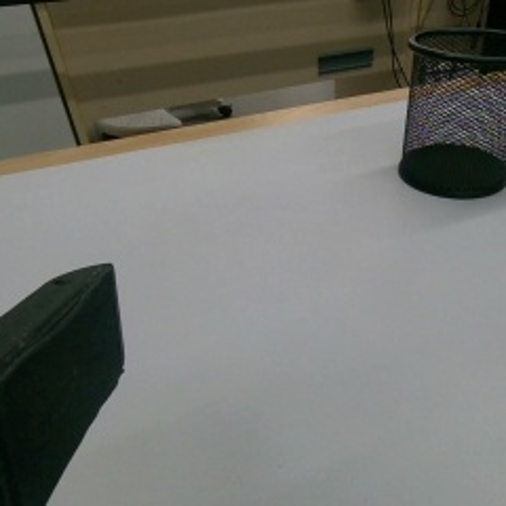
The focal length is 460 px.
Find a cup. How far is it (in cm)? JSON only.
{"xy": [473, 108], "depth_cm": 29.6}
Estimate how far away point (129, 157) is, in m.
0.42
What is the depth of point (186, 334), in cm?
23.5
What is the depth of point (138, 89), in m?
1.39
